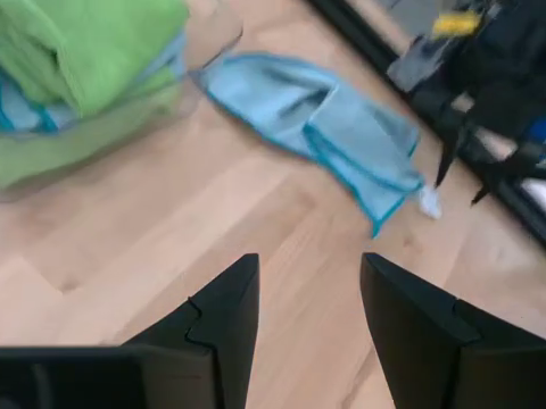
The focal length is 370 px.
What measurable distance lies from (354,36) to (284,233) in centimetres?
38.3

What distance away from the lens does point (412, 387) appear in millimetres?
74

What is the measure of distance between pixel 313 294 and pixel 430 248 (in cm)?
19.9

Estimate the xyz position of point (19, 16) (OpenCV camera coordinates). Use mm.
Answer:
(-162, -121, 237)

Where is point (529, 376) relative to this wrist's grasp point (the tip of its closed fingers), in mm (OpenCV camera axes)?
(20, 1, -65)

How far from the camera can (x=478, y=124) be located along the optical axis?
38.8cm

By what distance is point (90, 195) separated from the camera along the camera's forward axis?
31.6 centimetres

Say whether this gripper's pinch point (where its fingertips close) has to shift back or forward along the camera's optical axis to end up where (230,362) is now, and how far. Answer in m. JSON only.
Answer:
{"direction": "back", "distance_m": 0.041}

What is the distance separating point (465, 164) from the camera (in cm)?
59.3

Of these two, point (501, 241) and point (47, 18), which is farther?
point (501, 241)

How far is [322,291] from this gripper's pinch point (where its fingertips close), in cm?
27.9

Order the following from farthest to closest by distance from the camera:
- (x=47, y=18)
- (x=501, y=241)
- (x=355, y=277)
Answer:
(x=501, y=241) → (x=355, y=277) → (x=47, y=18)

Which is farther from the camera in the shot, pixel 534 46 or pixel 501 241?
pixel 501 241

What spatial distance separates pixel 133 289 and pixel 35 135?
0.462 ft

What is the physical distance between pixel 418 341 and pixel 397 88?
588mm

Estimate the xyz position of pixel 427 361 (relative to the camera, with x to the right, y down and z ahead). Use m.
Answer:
(0.029, 0.030, 0.068)

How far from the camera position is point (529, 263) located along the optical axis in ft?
1.843

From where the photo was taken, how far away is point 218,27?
1.569ft

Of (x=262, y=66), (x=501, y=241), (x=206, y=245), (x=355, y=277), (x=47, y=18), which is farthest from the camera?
(x=501, y=241)

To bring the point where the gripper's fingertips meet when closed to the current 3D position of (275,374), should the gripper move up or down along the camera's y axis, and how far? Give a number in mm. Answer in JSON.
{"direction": "down", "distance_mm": 129}

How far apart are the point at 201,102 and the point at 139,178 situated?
0.123 meters

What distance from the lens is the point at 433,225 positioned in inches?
19.63

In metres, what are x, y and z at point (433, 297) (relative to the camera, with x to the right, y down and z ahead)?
(0.033, 0.019, 0.075)

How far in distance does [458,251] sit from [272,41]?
38.9cm

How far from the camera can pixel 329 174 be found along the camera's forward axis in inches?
17.83

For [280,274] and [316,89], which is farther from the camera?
[316,89]

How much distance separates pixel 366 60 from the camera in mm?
595
